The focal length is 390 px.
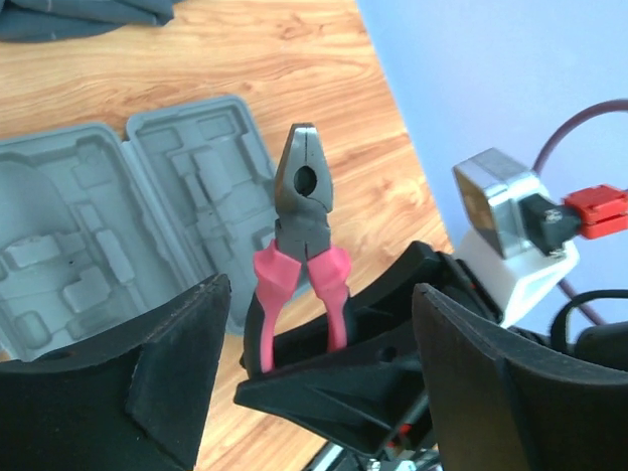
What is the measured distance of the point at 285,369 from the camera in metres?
0.19

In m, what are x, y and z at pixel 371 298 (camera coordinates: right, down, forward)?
(0.031, 0.034, 0.211)

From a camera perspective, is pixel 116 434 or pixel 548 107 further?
pixel 548 107

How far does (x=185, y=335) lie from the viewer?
105 millimetres

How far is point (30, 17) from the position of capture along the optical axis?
11.08 inches

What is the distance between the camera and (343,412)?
0.654 ft

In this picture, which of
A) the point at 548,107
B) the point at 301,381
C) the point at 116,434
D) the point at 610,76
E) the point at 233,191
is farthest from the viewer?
the point at 548,107

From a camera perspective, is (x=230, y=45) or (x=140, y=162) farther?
(x=230, y=45)

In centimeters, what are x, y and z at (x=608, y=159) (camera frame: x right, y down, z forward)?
(38.1, -9.8, 49.7)

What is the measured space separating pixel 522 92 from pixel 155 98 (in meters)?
0.47

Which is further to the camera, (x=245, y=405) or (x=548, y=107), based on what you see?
(x=548, y=107)

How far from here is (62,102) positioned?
11.88 inches

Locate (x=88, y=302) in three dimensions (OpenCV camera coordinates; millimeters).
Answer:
(-156, 46, 271)

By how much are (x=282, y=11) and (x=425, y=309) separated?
462mm

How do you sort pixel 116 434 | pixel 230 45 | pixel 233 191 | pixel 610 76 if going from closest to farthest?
1. pixel 116 434
2. pixel 233 191
3. pixel 230 45
4. pixel 610 76

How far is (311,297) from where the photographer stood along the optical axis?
0.42 m

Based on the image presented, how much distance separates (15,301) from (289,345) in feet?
0.60

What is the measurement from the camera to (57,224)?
0.916 ft

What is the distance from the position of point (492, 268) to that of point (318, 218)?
90 mm

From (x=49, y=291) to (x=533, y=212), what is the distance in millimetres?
292

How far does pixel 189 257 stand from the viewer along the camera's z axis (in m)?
0.32

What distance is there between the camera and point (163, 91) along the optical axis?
357 millimetres

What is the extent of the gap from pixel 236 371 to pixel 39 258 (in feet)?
0.59
